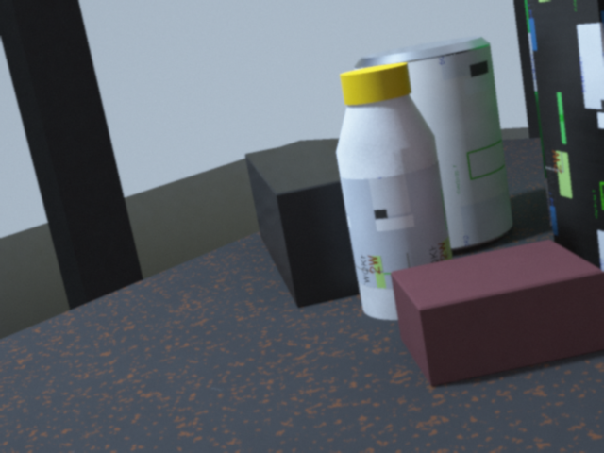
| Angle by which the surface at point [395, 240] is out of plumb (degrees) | 0 |
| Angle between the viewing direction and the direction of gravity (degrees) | 77 |
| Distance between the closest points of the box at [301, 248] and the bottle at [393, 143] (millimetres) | 4 |
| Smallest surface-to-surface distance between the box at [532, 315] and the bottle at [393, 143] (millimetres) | 22 |
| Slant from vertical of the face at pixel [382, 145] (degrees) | 23 |
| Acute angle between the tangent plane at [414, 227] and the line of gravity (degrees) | 0 |
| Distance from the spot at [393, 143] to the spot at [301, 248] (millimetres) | 79 |
